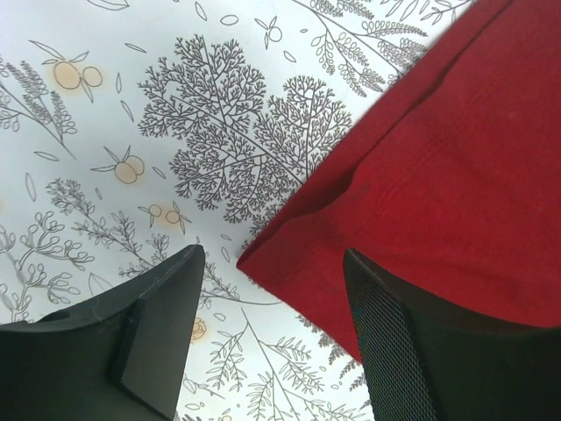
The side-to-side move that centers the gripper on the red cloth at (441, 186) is 8 centimeters to the right.
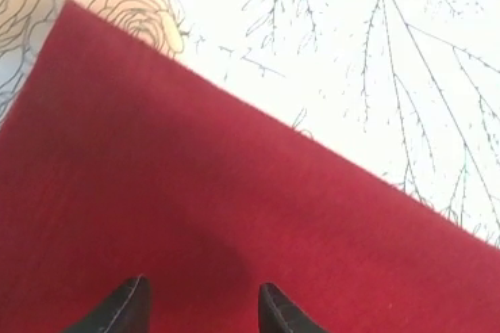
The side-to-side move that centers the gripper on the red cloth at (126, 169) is 2 centimeters to the left.
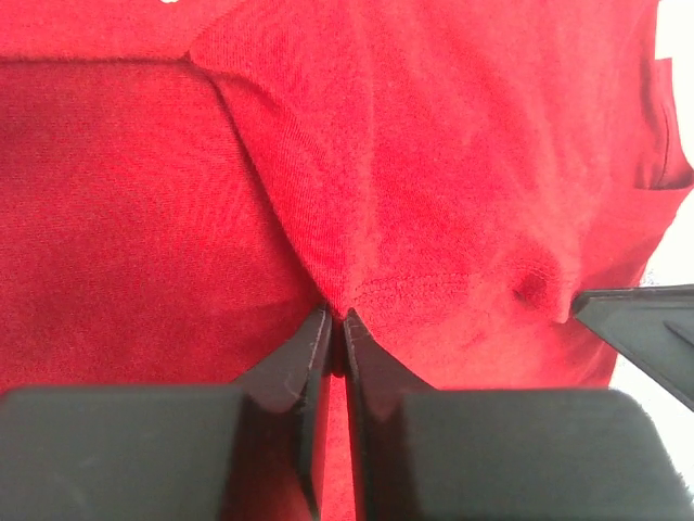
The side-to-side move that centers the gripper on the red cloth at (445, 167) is 4 centimeters to the right.
